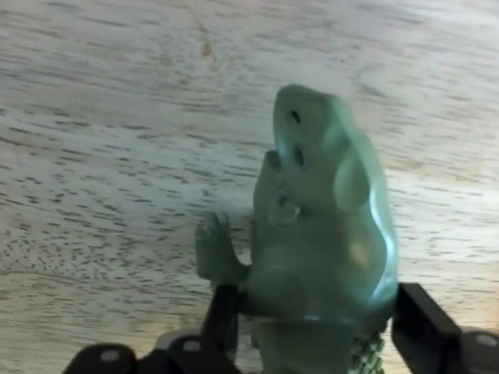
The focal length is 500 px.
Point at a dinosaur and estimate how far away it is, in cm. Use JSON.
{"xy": [324, 227], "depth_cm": 14.2}
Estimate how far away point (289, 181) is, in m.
0.148
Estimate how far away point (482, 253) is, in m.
0.209
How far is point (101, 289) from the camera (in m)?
0.205
